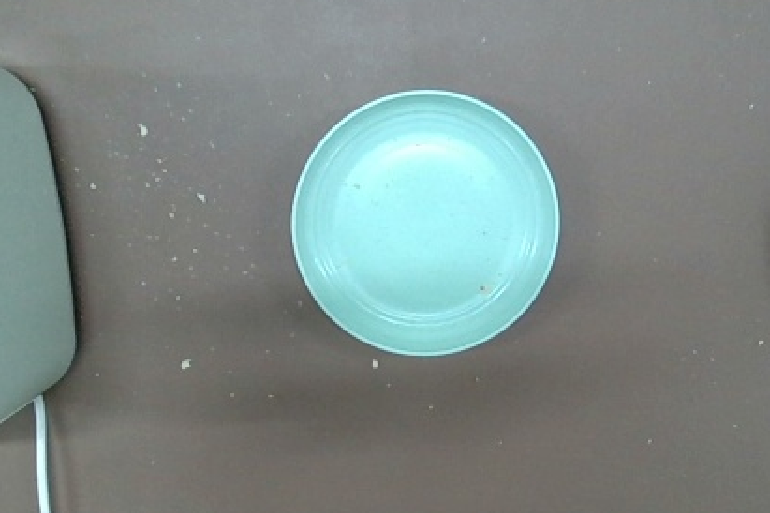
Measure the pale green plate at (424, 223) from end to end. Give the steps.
Physical size ≈ 19.8 cm
Opposite edges: (330, 318), (519, 129)
Size in pixels = √((519 - 330)² + (318 - 129)²) = 267 px
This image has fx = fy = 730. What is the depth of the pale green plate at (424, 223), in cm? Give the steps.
Distance from the camera = focal length × physical size / size in pixels = 730 × 19.8 / 267 = 54.1 cm
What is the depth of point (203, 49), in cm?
53.3
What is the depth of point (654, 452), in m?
0.598
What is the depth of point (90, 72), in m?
0.534
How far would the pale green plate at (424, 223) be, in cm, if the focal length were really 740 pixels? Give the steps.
Distance from the camera = focal length × physical size / size in pixels = 740 × 19.8 / 267 = 54.9 cm
